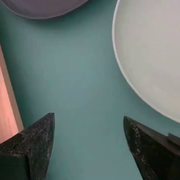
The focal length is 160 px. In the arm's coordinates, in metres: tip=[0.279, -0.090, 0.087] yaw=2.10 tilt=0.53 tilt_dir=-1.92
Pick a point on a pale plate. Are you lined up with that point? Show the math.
Pale plate: at (175, 60)
Spot straight below the gripper: (107, 109)
Offset right in the image: about 0.073 m
Offset up in the image: about 0.054 m
Image right, in the arm's axes = (cos(yaw), sin(yaw)) = (cos(2.10), sin(2.10)) = (-0.505, 0.863)
Image up, in the arm's axes = (-sin(yaw), cos(yaw)) = (-0.863, -0.505)
Move = offset right * image right + offset up * image up = 0.073 * (-0.505, 0.863) + 0.054 * (-0.863, -0.505) = (-0.083, 0.036) m
Target = tip + move = (0.279, -0.090) + (-0.083, 0.036) = (0.196, -0.054) m
Distance to move = sqrt((-0.083)^2 + 0.036^2) = 0.090 m
Lined up (within 0.02 m)? 0.090 >= 0.02, so no
